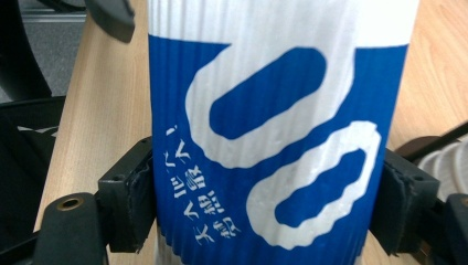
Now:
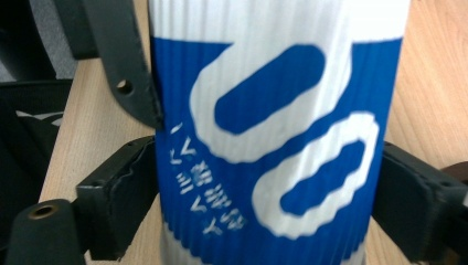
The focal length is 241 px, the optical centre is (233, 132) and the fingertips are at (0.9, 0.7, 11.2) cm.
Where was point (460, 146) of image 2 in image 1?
[419, 125]
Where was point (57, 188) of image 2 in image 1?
[58, 184]
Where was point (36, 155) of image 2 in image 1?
[37, 163]
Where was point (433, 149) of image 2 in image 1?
[395, 129]
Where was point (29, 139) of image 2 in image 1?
[30, 150]
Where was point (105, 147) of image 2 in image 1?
[99, 147]
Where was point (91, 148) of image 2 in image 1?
[86, 149]
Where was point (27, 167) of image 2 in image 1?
[30, 173]
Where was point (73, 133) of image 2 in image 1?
[69, 136]
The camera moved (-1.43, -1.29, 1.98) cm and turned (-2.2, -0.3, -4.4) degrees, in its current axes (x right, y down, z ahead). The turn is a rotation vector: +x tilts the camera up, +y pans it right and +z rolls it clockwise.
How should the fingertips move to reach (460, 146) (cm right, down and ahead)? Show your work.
In image 1: (419, 125)
Lens distortion: small
Corrected for the turn = (419, 125) rotated by (2.2, 0.3, 4.4) degrees = (421, 130)
Shift in x = 421 - 460 = -39 px
Pixels from centre = 421 - 233 = 188 px
Depth = (focal length × move right - pixels from centre × move ahead) / shift = (241 × (-1.43) - 188 × 1.98) / (-39) = (-344.63 - 372.24) / (-39) = -716.87 / (-39) = 18.4 cm
Right of the camera ≈ 17.5 cm
Down from the camera ≈ 1.1 cm
Offset = (right, down, depth) - fingertips = (17.5, 1.1, 18.4) - (0.9, 0.7, 11.2) = (16.6, 0.4, 7.2) cm
Between the fingers? no
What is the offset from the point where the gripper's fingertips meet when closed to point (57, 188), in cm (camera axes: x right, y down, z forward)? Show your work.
In image 1: (58, 184)
Lens distortion: small
Corrected for the turn = (58, 184) rotated by (2.2, 0.3, 4.4) degrees = (58, 161)
Shift in y = 161 - 188 = -27 px
Pixels from centre = 161 - 132 = 29 px
Depth = (focal length × move down - pixels from centre × move ahead) / shift = (241 × (-1.29) - 29 × 1.98) / (-27) = (-310.89 - 57.42) / (-27) = -368.31 / (-27) = 13.6 cm
Right of the camera = (x - centre x) × depth / focal length = (57 - 233) × 13.6 / 241 = -9.9 cm
Down from the camera = (y - centre y) × depth / focal length = (188 - 132) × 13.6 / 241 = 3.2 cm
Offset = (right, down, depth) - fingertips = (-9.9, 3.2, 13.6) - (0.9, 0.7, 11.2) = (-10.8, 2.5, 2.4) cm
Between the fingers? no
